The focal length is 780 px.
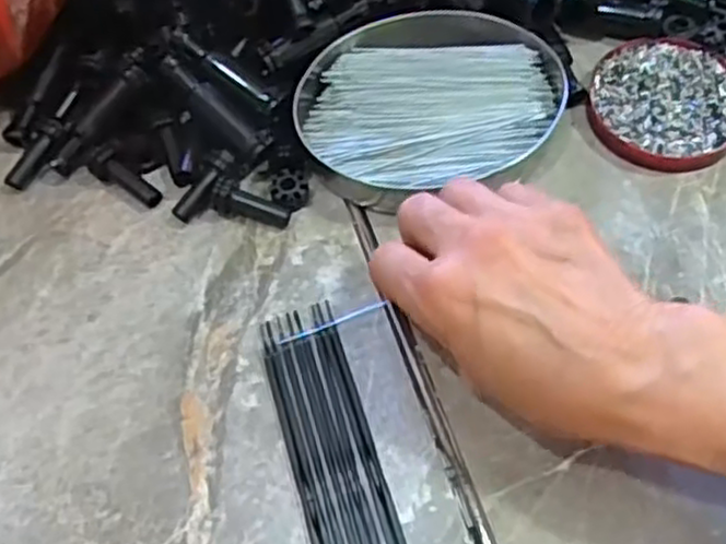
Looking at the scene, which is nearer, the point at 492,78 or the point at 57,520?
the point at 57,520

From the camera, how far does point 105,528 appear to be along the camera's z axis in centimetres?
31.9

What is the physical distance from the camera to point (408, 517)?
315 mm

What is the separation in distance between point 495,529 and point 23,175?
0.285m

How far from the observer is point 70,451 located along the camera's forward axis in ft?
1.100

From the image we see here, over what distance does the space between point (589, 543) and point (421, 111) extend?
220mm

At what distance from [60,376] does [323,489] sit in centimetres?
12.9

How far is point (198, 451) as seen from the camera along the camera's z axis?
0.334 m

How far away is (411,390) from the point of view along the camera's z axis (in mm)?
343

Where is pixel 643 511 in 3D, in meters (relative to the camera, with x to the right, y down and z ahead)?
(0.114, 0.098, 0.312)

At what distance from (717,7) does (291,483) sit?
34.5 cm

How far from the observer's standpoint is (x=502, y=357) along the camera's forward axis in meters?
0.276

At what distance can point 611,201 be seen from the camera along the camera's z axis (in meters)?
0.385

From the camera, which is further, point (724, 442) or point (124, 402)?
point (124, 402)

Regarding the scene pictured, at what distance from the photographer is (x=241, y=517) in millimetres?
319

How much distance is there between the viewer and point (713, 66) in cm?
41.1

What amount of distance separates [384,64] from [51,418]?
0.235m

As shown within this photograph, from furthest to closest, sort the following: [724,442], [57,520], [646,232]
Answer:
[646,232] > [57,520] > [724,442]

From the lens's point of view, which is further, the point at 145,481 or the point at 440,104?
the point at 440,104

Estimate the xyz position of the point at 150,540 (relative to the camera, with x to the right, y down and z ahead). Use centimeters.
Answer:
(-8.5, 10.7, 31.6)

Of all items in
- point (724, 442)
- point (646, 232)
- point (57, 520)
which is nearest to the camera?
point (724, 442)

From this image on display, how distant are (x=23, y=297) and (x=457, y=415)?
0.209 meters

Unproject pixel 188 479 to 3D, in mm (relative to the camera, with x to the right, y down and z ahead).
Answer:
(-72, 86, 328)
